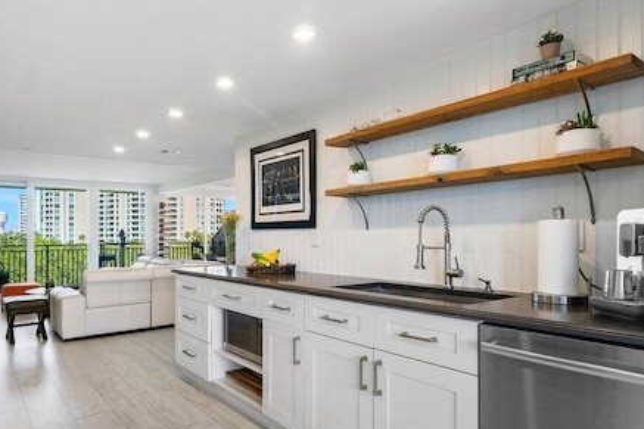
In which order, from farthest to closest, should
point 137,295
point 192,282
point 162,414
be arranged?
point 137,295 > point 192,282 > point 162,414

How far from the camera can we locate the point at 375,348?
2026mm

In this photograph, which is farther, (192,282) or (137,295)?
(137,295)

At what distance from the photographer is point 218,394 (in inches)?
123

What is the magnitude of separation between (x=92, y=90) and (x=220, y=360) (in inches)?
88.0

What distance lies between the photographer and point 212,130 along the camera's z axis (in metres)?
4.44

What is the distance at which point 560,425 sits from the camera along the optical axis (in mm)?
1465

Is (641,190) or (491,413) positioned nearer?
(491,413)

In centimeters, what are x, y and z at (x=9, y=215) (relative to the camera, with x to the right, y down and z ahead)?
(-622, 2, 804)

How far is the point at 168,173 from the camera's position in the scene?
8294 mm

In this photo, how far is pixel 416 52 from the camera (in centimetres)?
270

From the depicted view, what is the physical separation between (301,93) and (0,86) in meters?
2.17

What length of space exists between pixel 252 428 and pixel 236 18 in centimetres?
238

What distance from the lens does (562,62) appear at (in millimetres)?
2105

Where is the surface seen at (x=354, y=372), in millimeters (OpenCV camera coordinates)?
(147, 763, 2109)

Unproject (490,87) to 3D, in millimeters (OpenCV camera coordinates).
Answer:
(874, -666, 2538)

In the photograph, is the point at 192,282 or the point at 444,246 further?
the point at 192,282

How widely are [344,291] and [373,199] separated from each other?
103 centimetres

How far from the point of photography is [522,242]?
2.34m

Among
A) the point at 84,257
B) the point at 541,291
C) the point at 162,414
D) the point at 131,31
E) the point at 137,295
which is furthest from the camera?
the point at 84,257

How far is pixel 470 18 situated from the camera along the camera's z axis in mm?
2318

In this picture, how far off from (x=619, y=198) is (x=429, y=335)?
3.37 ft

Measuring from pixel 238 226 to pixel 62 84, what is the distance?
2056mm
